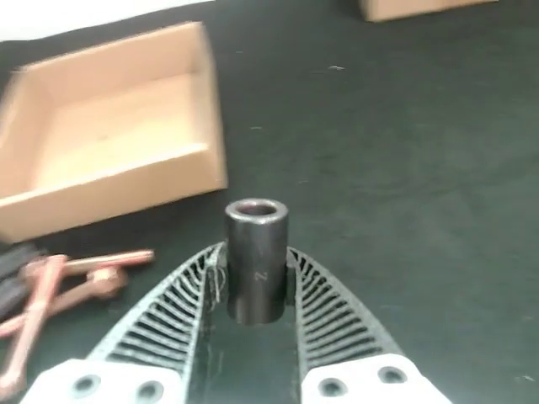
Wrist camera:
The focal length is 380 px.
Out of the dark sleeve and the box, closest to the camera is the dark sleeve.
The width across the dark sleeve works out to 0.018 metres.
In real life, the dark sleeve is about 0.040 metres long.
